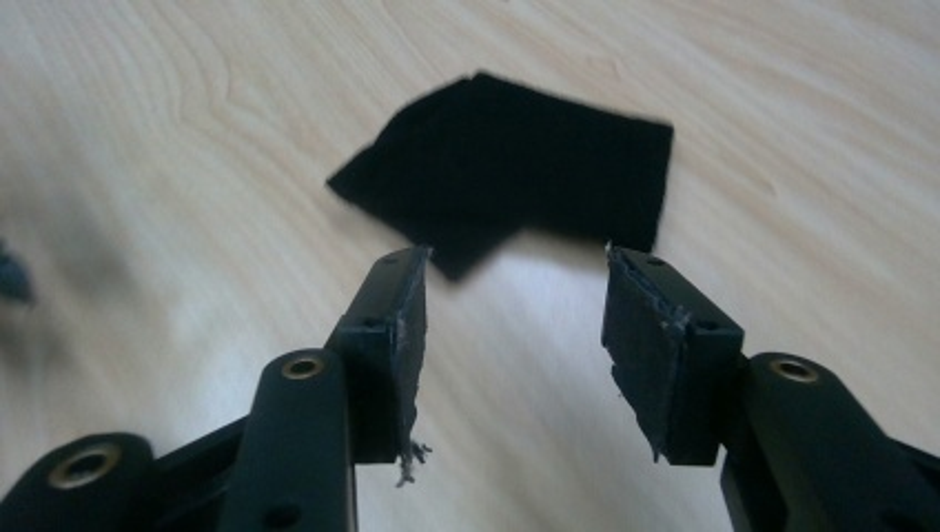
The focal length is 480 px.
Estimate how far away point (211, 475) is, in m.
0.064
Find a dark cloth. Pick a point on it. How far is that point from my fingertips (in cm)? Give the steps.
Where the fingertips would meet: pixel (507, 293), depth ≈ 11.2 cm
Dark cloth: pixel (495, 160), depth ≈ 20.3 cm
Forward = object depth − fingertip depth = 20.3 − 11.2 = 9.1 cm
Right of the fingertips ≈ 0.2 cm
Down from the fingertips ≈ -5.1 cm
Distance = √(forward² + right² + down²) = √(9.1² + 0.2² + (-5.1)²) = 10.4 cm
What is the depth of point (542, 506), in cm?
16.2
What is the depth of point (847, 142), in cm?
22.3
